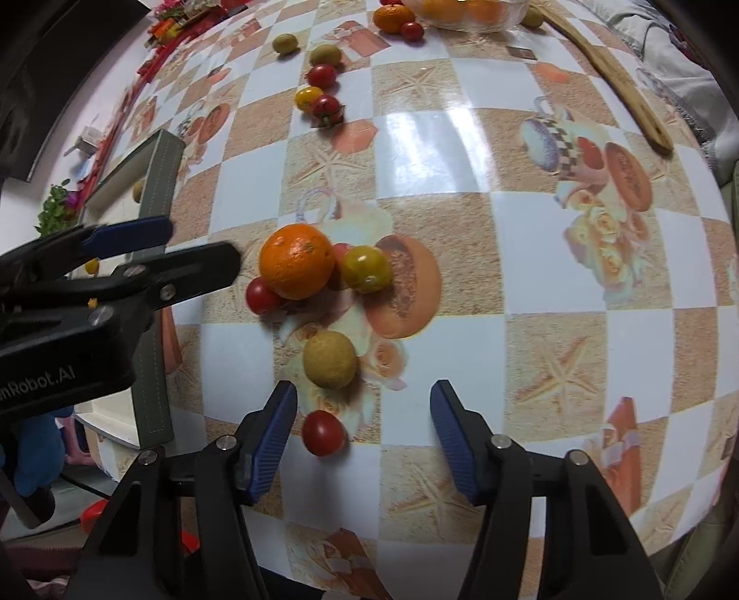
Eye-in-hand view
[request] Say the depth of the spot at pixel (489, 345). Roughly is fine.
[reply] The camera is 5 inches from the spot at pixel (489, 345).
[request] Between the spot at pixel (381, 472) and the spot at pixel (356, 237), how far is it? Roughly is fine.
[reply] ~5 inches
[request] Distance of the spot at pixel (426, 236) from the lens? Roughly is fine.
[reply] Roughly 5 inches.
[request] From this vantage point, how far off is the spot at pixel (365, 97)? Roughly is fine.
[reply] Close to 6 inches.
[request] Check whether the spot at pixel (381, 472) lies at a greater depth than the spot at pixel (536, 463). Yes or no?
[reply] yes
[request] Not the pixel distance, the real one: how far is the spot at pixel (426, 236) from the spot at pixel (536, 463)? Roughly is fine.
[reply] That's roughly 4 inches.
